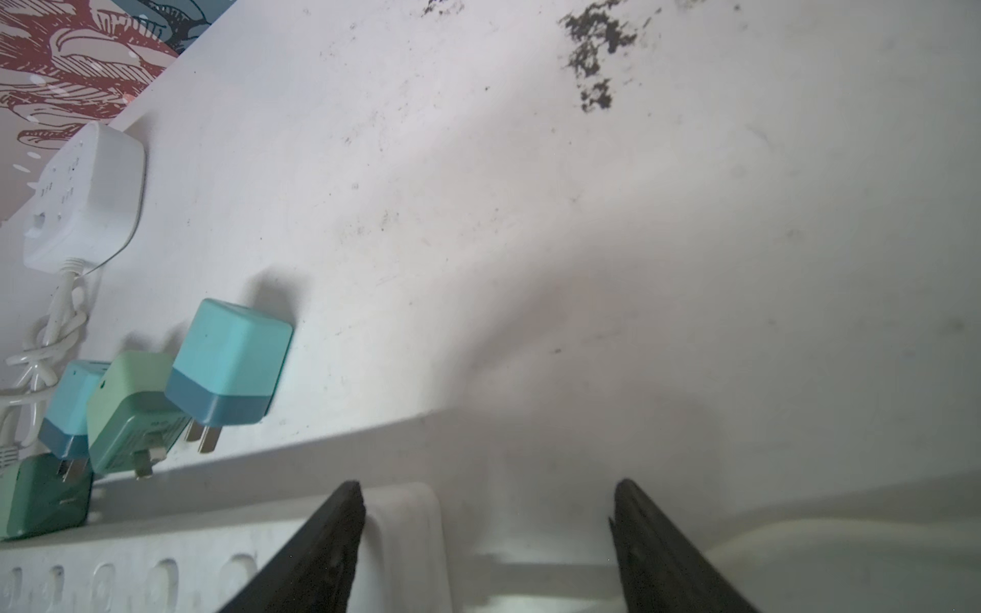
If the teal plug at [223, 379] stays perfectly still, does the gripper have to move to the right to line up with it? Answer yes or no.
No

Quick check: is the white power strip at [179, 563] to the left of the end effector? Answer yes or no.
Yes

Direction in the image for moving the green plug at [134, 420] to the white power strip? Answer up or down.
down

If the gripper heads right from where it is now, is it moving toward the green plug at [134, 420]? Answer yes or no.
No

The teal plug at [223, 379] is the goal: which vertical direction on screen gets the white power strip there?
up

After the gripper moves 8.3 cm in its pointing direction, are the fingertips beyond the point level with the teal plug at [223, 379]? Answer yes or no.
Yes

